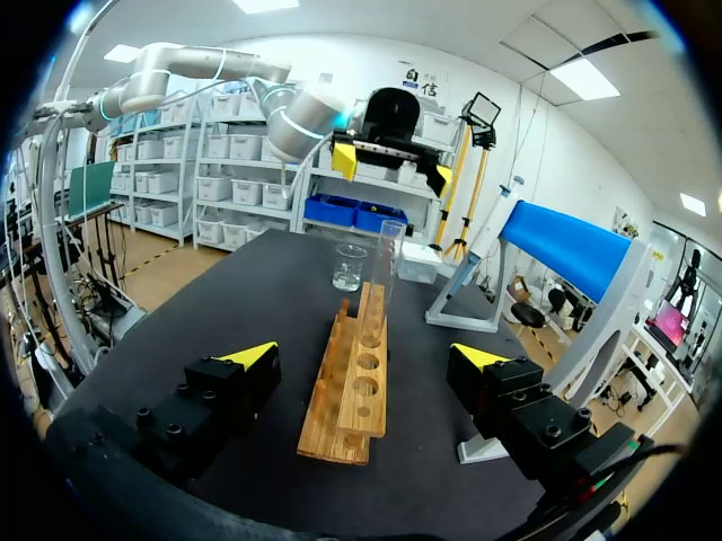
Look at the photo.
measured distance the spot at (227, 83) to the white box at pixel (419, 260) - 3.08m.
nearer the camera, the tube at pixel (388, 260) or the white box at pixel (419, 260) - The tube.
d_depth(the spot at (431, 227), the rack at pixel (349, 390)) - 2.09m.
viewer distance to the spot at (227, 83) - 1.87m.
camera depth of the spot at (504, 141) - 2.04m.
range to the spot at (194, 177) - 1.81m.
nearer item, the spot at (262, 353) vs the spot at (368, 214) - The spot at (262, 353).
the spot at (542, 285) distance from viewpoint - 2.44m.
